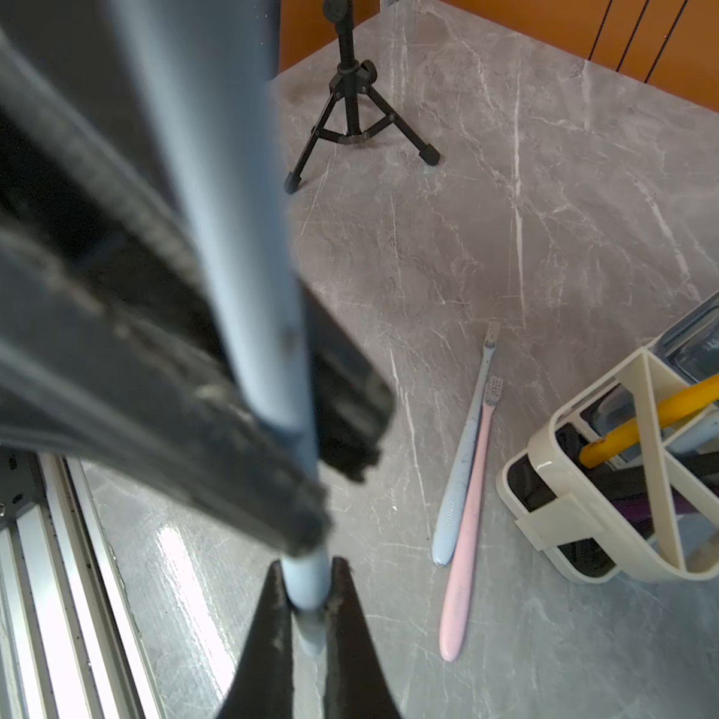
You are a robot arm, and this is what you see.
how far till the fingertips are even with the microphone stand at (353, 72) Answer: approximately 41.9 centimeters
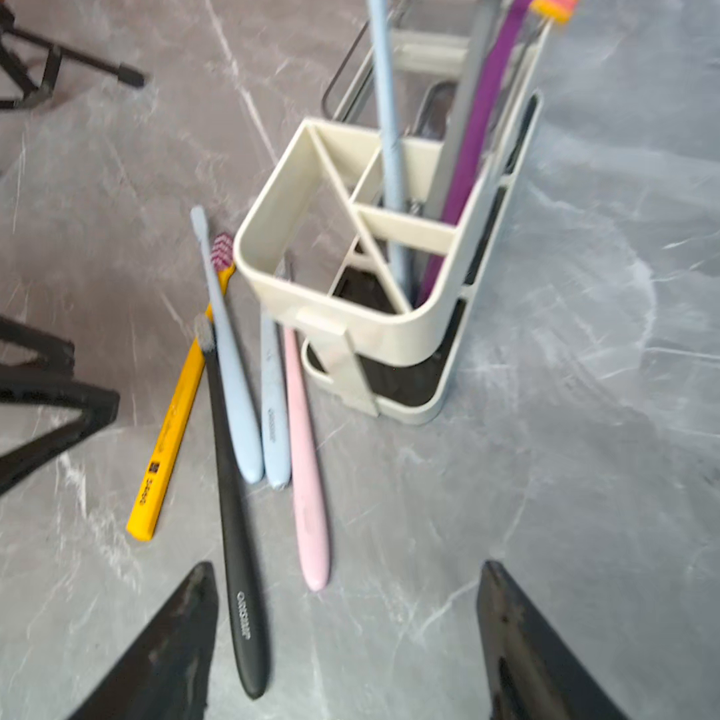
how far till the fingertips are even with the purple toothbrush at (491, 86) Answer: approximately 8.3 centimeters
